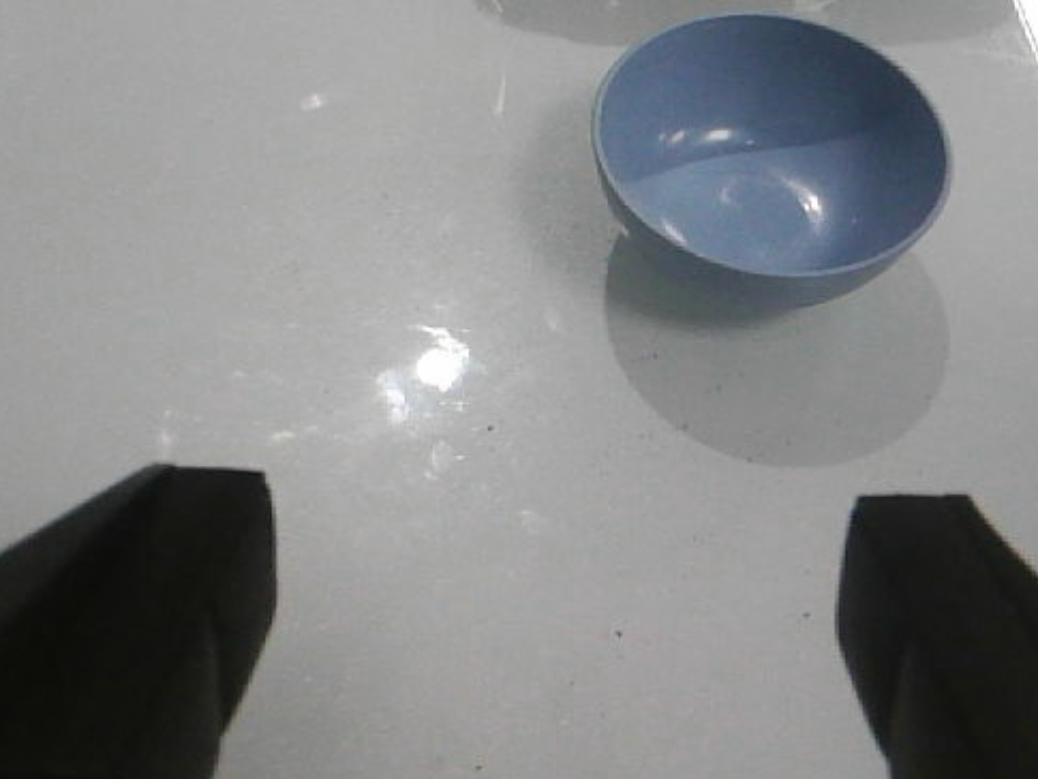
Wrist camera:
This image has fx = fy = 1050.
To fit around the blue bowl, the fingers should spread 132mm.
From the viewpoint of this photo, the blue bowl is 454mm away.
